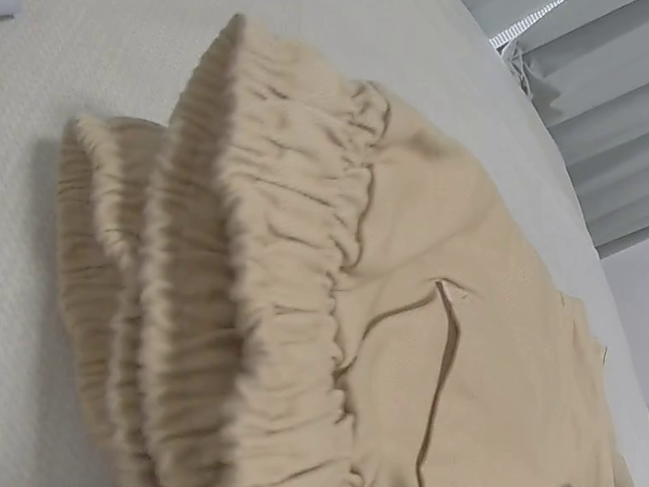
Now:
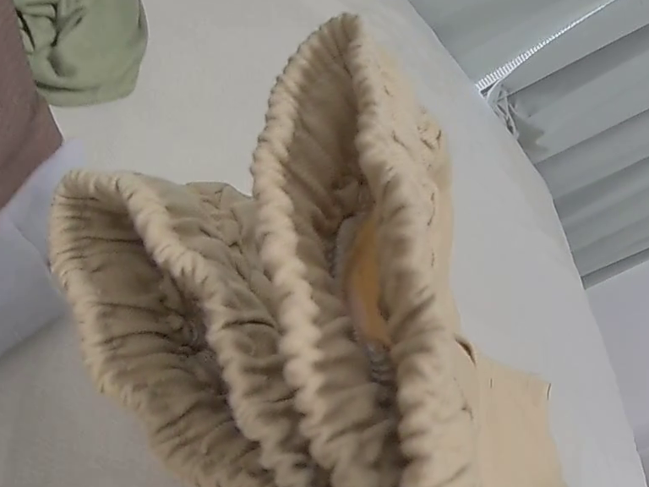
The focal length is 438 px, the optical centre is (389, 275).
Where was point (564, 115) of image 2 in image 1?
[580, 76]
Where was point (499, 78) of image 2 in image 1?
[514, 34]
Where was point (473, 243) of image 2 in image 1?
[506, 181]
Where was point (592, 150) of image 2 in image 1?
[608, 115]
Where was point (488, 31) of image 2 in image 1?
out of view
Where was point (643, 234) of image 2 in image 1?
out of view
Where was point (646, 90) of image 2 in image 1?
out of view
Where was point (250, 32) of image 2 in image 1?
out of view
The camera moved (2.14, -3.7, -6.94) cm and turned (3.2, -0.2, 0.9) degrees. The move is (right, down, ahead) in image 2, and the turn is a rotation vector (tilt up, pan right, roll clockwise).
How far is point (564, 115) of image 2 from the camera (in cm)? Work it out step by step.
Same point in image 1: (580, 76)
Lens distortion: too large to triangulate
Depth: about 138.9 cm
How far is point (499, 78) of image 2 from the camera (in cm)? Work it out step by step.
Same point in image 1: (514, 34)
Lens distortion: too large to triangulate
Depth: about 128.3 cm
